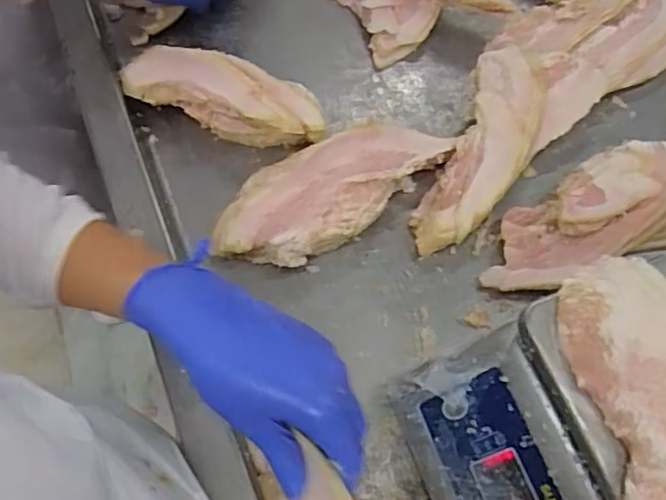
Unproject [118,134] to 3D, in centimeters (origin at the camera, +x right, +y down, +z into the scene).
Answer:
(-17.1, -9.3, 48.7)

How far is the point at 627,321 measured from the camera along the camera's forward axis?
1.120 feet

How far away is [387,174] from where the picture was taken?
497 mm

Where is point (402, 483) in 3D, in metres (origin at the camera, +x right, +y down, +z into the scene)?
(0.047, 0.156, 0.421)

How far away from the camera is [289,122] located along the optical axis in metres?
0.513

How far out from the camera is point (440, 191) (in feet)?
1.632

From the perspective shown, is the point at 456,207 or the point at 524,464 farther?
the point at 456,207

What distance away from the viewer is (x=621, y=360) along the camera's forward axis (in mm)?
333

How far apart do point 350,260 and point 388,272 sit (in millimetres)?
31

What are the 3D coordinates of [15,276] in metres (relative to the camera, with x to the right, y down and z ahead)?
(-0.163, 0.013, 0.314)

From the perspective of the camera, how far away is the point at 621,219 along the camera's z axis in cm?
47.3

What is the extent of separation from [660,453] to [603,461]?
2.9 cm

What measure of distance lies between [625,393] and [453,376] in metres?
0.104

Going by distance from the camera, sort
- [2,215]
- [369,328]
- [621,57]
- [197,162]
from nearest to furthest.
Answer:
[2,215] → [369,328] → [197,162] → [621,57]

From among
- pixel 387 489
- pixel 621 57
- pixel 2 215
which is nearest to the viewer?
pixel 2 215

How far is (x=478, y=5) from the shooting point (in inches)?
22.88

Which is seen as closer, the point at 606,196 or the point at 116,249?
the point at 116,249

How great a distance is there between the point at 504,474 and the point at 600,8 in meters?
0.466

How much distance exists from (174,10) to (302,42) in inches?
5.01

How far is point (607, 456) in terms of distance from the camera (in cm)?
32.7

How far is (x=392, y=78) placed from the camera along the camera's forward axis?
0.584 meters

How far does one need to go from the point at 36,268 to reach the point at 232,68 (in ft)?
0.885

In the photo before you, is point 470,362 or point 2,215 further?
point 470,362
